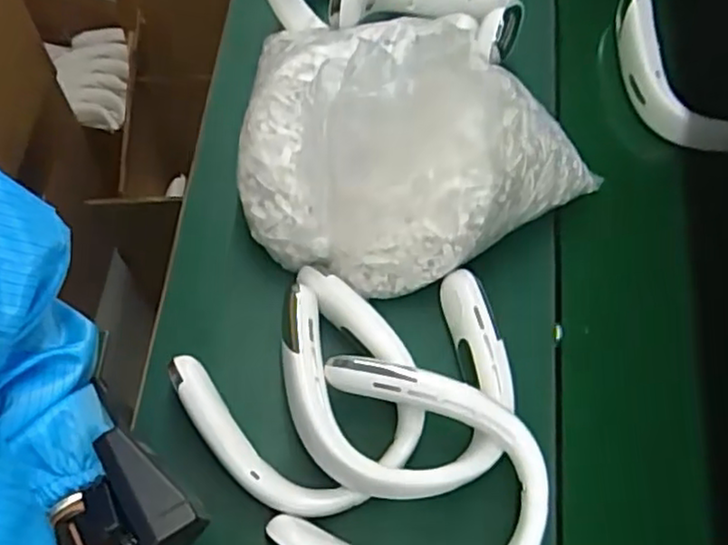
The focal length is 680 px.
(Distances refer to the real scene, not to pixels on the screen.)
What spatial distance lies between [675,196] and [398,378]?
1.297 ft

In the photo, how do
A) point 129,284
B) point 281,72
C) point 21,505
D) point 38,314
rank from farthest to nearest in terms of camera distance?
1. point 129,284
2. point 281,72
3. point 38,314
4. point 21,505

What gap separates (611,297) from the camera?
701 millimetres

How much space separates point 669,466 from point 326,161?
420 millimetres

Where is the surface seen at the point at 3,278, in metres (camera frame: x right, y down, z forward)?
(-0.180, 0.003, 0.329)

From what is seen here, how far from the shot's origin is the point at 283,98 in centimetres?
62.5

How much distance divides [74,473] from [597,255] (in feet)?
1.80

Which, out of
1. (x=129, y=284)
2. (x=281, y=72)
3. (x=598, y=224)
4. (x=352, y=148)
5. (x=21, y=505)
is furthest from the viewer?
(x=129, y=284)

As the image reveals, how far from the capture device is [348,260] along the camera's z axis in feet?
2.06

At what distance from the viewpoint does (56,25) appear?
4.277 feet

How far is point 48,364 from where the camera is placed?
1.187 ft

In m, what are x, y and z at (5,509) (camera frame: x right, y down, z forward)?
(-0.141, 0.093, 0.253)

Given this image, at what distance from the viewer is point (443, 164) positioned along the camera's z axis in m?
0.62

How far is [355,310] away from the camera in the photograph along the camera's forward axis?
24.55 inches

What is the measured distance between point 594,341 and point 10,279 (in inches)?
20.89

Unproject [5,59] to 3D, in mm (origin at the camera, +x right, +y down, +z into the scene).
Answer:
(-477, -284, 896)

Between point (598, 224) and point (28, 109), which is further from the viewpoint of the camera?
point (28, 109)

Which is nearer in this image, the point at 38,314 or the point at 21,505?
the point at 21,505

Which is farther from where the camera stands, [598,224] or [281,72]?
[598,224]

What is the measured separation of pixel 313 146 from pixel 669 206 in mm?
393

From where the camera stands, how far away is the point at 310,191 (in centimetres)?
62.1

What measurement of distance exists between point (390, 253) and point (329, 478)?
0.677ft

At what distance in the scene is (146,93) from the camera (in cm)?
116.5
